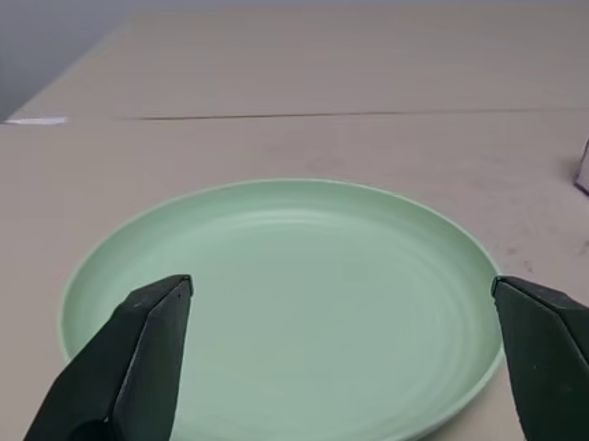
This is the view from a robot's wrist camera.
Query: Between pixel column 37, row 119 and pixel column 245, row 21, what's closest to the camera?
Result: Pixel column 37, row 119 is closer to the camera.
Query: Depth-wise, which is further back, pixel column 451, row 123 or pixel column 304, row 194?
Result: Pixel column 451, row 123 is further.
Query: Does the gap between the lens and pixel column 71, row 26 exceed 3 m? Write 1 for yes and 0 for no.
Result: 0
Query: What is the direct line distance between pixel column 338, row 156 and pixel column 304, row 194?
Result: About 0.107 m.
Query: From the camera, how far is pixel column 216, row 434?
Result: 0.179 m from the camera.
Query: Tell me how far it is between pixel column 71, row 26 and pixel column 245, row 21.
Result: That's roughly 0.584 m.
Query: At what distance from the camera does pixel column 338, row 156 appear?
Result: Approximately 0.410 m.
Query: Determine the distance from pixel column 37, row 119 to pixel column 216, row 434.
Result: Roughly 0.414 m in a straight line.
